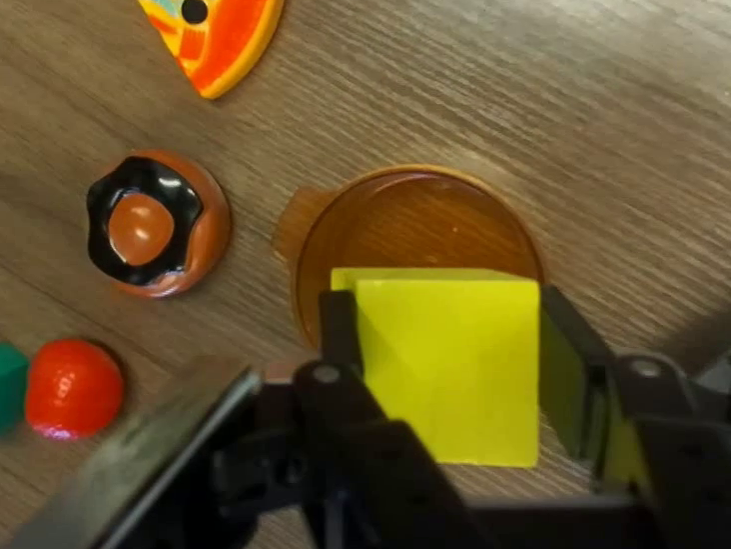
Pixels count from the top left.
Operator: Is it the spot at pixel column 395, row 252 or the yellow block at column 446, row 367 that's closer to the camera?
Robot: Looks like the yellow block at column 446, row 367.
Operator: Between the spot at pixel column 82, row 406 and the tabletop at column 638, row 99, which is further from where the shot was taken?
Robot: The spot at pixel column 82, row 406 is more distant.
Operator: depth from camera for the pizza wedge at column 217, row 7
Robot: Estimated at 10.3 inches.
Operator: From this vantage point, how far off is the spot at pixel column 467, row 97?
Robot: Somewhere near 10.4 inches.
Operator: how far the spot at pixel column 365, row 300 from the spot at pixel column 395, row 252
Robot: Roughly 4.7 inches.
Operator: Please report the distance between the lens and the spot at pixel column 623, row 537.
Robot: Its depth is about 3.7 inches.
Operator: the depth at the spot at pixel column 526, row 333?
Robot: Depth: 6.3 inches.
